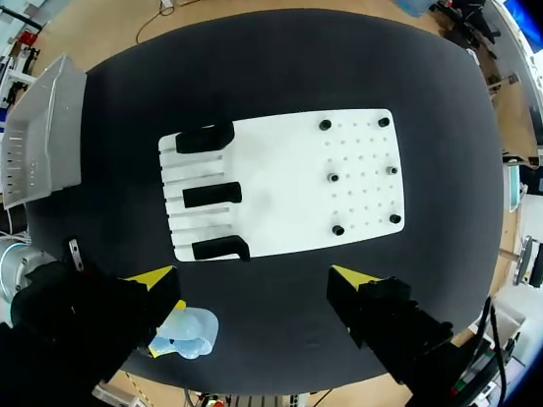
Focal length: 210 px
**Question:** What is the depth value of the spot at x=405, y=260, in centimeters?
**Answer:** 24.6cm.

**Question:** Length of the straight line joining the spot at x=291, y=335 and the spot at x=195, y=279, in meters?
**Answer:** 0.161m.

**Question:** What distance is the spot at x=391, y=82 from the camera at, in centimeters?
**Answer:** 21.7cm.

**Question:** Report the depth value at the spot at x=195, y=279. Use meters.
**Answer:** 0.249m.

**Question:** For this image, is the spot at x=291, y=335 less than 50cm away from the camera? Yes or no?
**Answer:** Yes.

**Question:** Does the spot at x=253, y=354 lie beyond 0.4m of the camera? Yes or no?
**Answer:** No.

